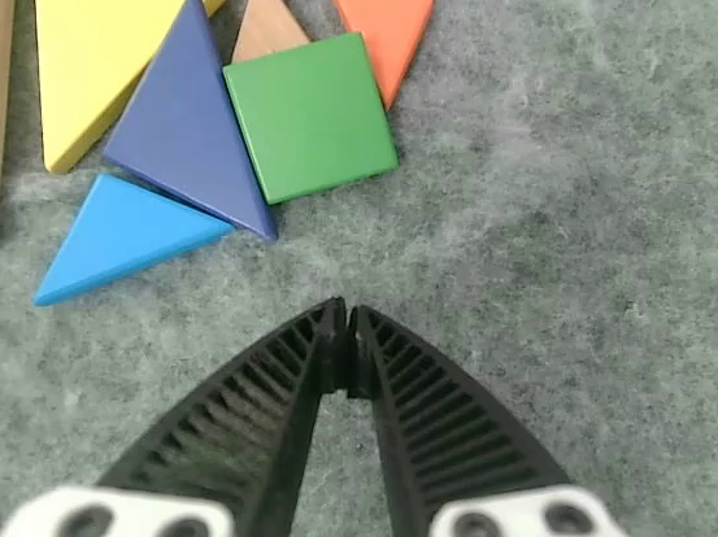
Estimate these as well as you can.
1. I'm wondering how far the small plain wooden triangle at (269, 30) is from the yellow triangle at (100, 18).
about 43 mm
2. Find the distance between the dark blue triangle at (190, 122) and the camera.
about 146 mm
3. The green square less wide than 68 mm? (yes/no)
yes
